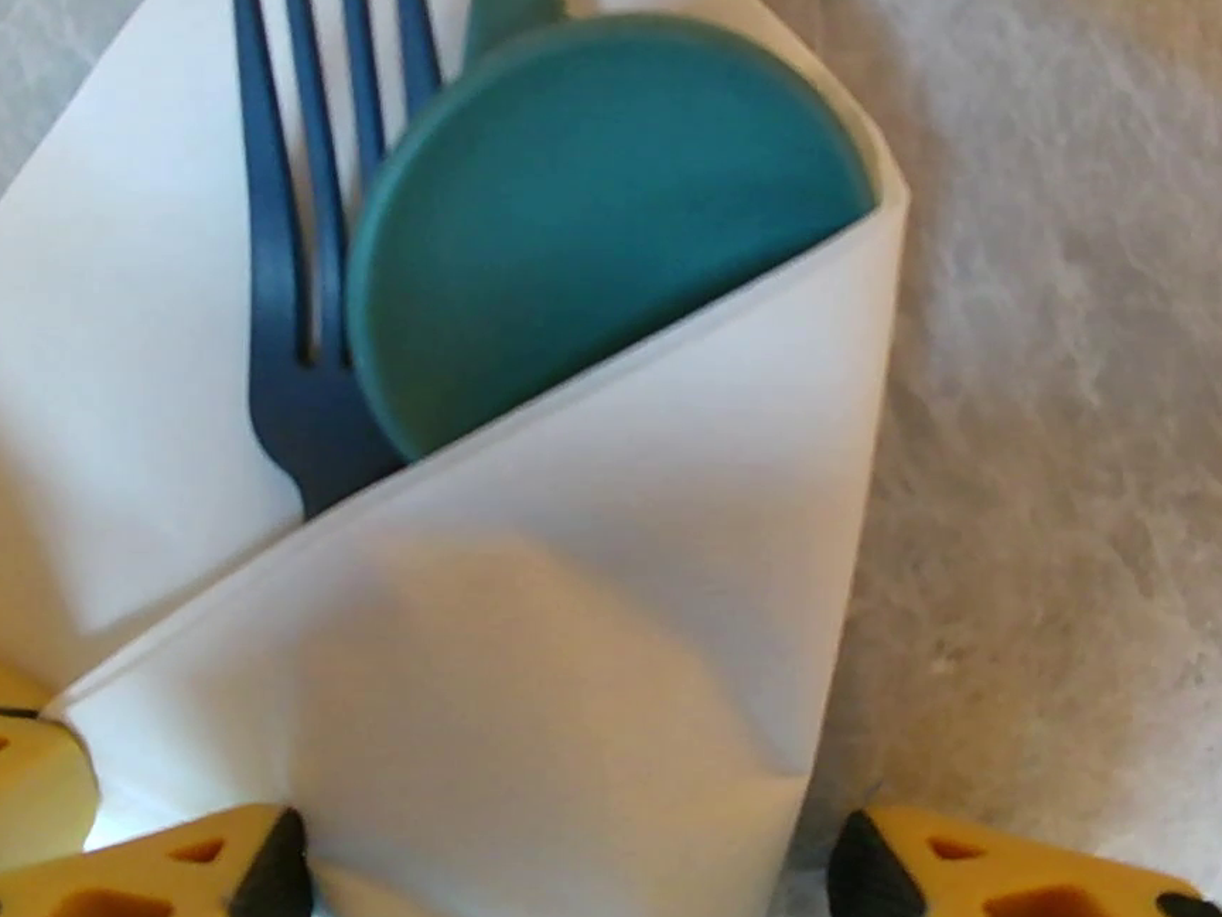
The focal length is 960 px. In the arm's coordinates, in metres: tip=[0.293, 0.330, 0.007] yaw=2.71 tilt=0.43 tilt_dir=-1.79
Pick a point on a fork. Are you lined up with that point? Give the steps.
Fork: pixel (310, 412)
Spot straight below the gripper: (582, 831)
Error right in the picture: about -0.026 m
Error up in the picture: about 0.044 m
Picture right, in the arm's axes = (cos(yaw), sin(yaw)) = (cos(2.71), sin(2.71)) = (-0.908, 0.418)
Picture up, in the arm's axes = (-sin(yaw), cos(yaw)) = (-0.418, -0.908)
Move = error right * picture right + error up * picture up = -0.026 * (-0.908, 0.418) + 0.044 * (-0.418, -0.908) = (0.005, -0.051) m
Target = tip + move = (0.293, 0.330) + (0.005, -0.051) = (0.298, 0.279) m
Distance to move = sqrt(0.005^2 + (-0.051)^2) = 0.051 m
Lined up (within 0.02 m)? 0.051 >= 0.02, so no
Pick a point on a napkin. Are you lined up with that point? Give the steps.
Napkin: pixel (529, 678)
Spot straight below the gripper: (582, 831)
Error right in the picture: about -0.003 m
Error up in the picture: about 0.023 m
Picture right, in the arm's axes = (cos(yaw), sin(yaw)) = (cos(2.71), sin(2.71)) = (-0.908, 0.418)
Picture up, in the arm's axes = (-sin(yaw), cos(yaw)) = (-0.418, -0.908)
Move = error right * picture right + error up * picture up = -0.003 * (-0.908, 0.418) + 0.023 * (-0.418, -0.908) = (-0.007, -0.022) m
Target = tip + move = (0.293, 0.330) + (-0.007, -0.022) = (0.286, 0.308) m
Distance to move = sqrt((-0.007)^2 + (-0.022)^2) = 0.023 m
Lined up (within 0.02 m)? 0.023 >= 0.02, so no
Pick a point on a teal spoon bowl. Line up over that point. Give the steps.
Teal spoon bowl: pixel (606, 176)
Spot straight below the gripper: (582, 831)
Error right in the picture: about 0.004 m
Error up in the picture: about 0.063 m
Picture right, in the arm's axes = (cos(yaw), sin(yaw)) = (cos(2.71), sin(2.71)) = (-0.908, 0.418)
Picture up, in the arm's axes = (-sin(yaw), cos(yaw)) = (-0.418, -0.908)
Move = error right * picture right + error up * picture up = 0.004 * (-0.908, 0.418) + 0.063 * (-0.418, -0.908) = (-0.030, -0.056) m
Target = tip + move = (0.293, 0.330) + (-0.030, -0.056) = (0.263, 0.274) m
Distance to move = sqrt((-0.030)^2 + (-0.056)^2) = 0.064 m
Lined up to begin with (within 0.02 m)? 0.064 >= 0.02, so no
